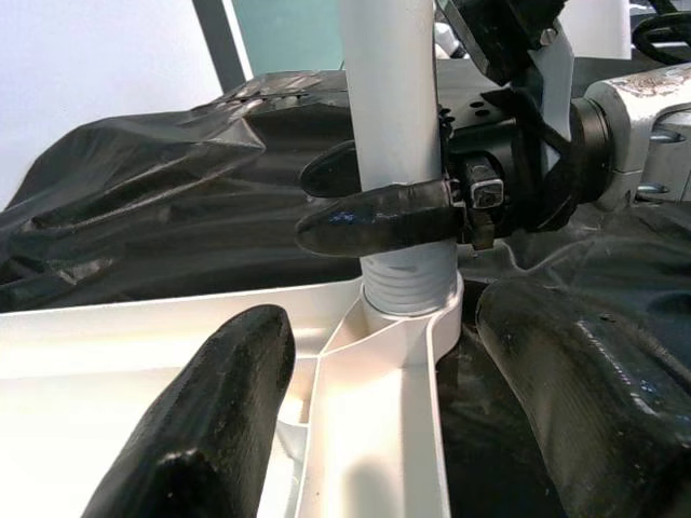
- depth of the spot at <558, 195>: 20 centimeters
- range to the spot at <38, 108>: 52 centimeters
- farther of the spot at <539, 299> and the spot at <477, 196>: the spot at <477, 196>
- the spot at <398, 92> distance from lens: 18 centimeters
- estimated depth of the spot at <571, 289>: 26 centimeters
